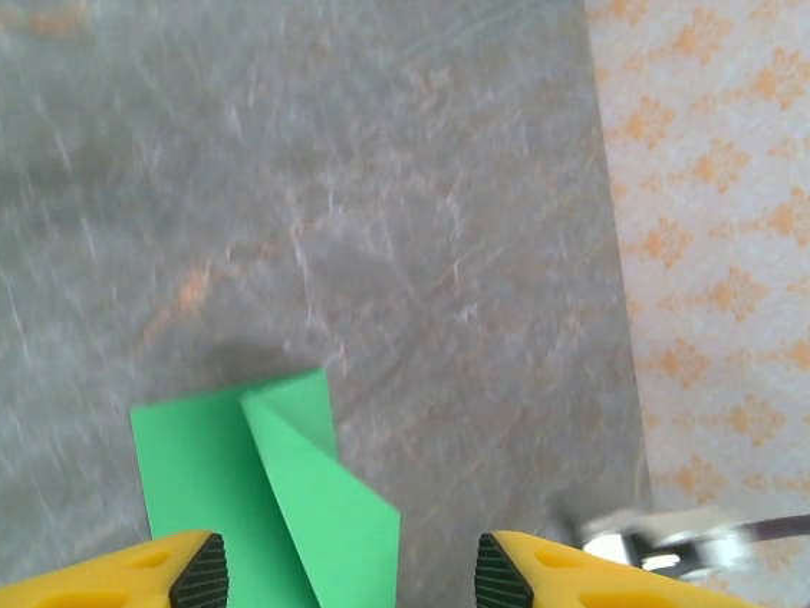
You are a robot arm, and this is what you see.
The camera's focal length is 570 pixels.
Operator: Fingertips to the paper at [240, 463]: how far?
[A] 221 mm
[B] 75 mm
[C] 129 mm
Robot: [C] 129 mm
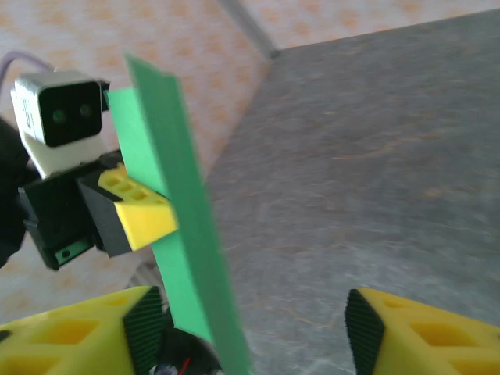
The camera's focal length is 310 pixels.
Operator: Fingertips to the green paper at [146, 160]: how far?
[A] 131 mm
[B] 63 mm
Robot: [A] 131 mm
